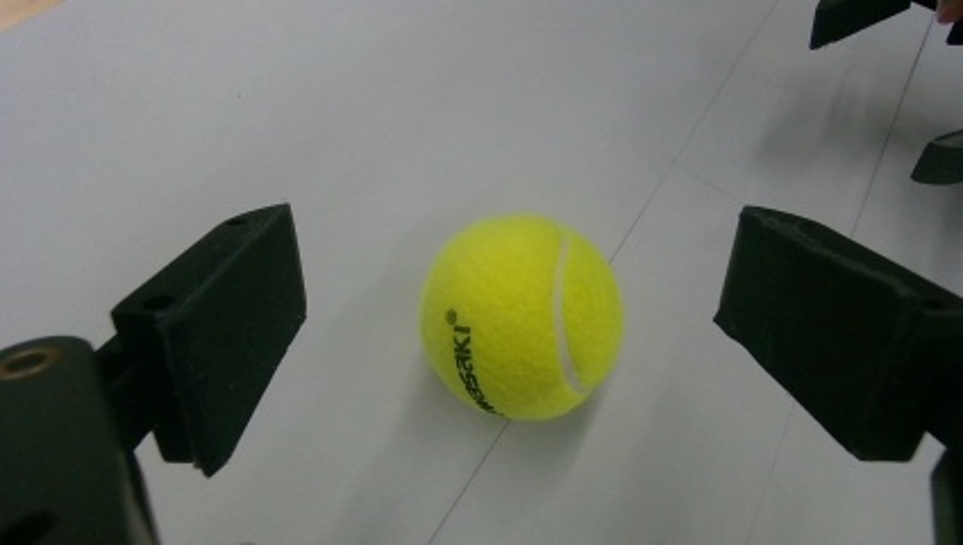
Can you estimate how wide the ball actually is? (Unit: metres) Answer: 0.062 m.
